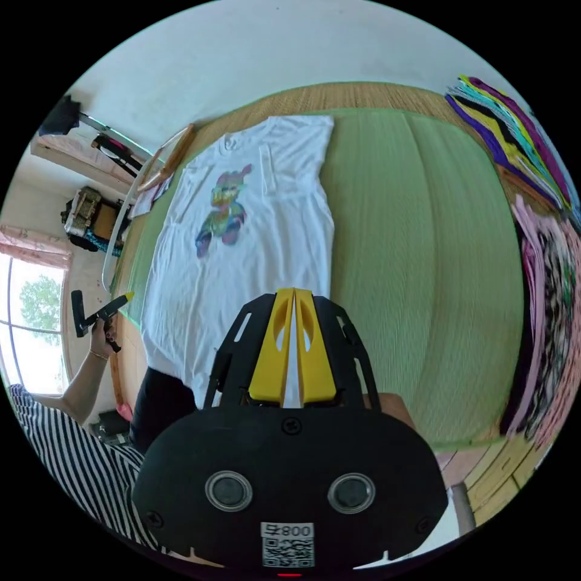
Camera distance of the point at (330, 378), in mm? 64 mm
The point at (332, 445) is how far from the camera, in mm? 39 mm
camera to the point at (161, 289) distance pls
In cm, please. 44.6 cm
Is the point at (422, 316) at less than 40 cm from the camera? yes
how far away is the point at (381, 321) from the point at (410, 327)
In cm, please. 4.7 cm
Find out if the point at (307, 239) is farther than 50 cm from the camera no
